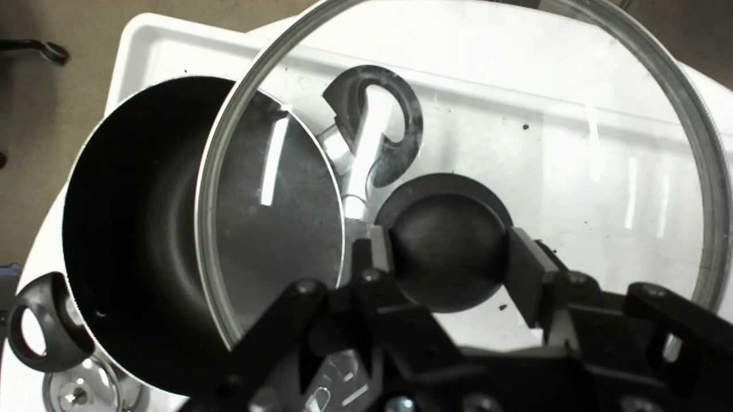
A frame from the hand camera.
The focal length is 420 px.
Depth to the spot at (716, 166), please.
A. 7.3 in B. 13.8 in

A. 7.3 in

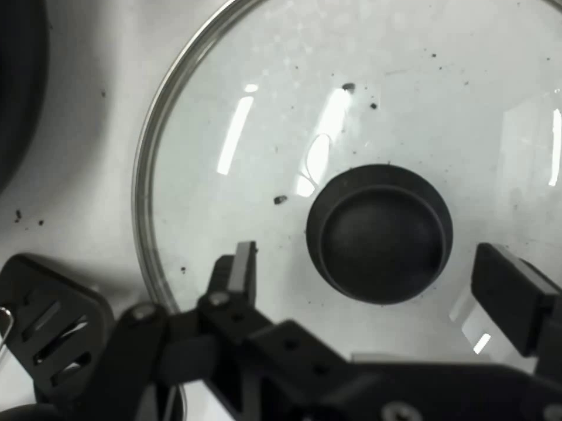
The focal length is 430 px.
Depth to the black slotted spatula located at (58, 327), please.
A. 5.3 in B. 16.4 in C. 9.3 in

C. 9.3 in

